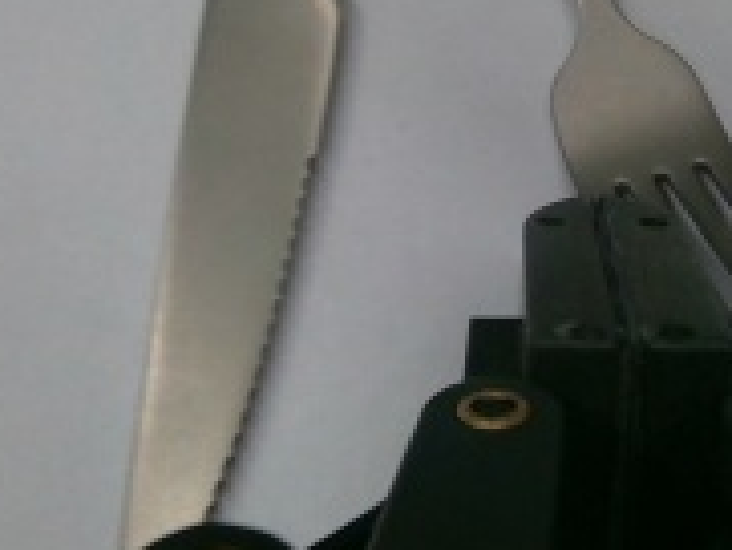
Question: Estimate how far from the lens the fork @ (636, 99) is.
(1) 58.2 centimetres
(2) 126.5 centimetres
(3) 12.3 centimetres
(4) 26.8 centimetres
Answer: 3

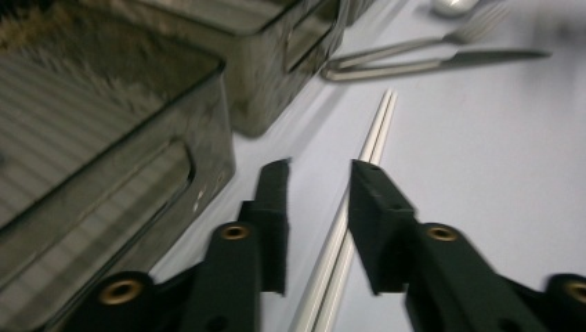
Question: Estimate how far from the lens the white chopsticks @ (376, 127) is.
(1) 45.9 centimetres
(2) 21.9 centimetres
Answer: 2

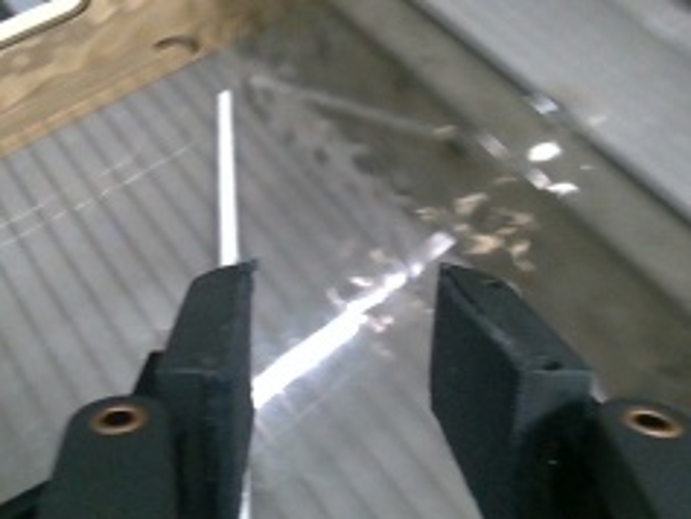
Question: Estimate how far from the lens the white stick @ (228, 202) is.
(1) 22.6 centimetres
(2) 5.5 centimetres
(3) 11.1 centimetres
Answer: 1

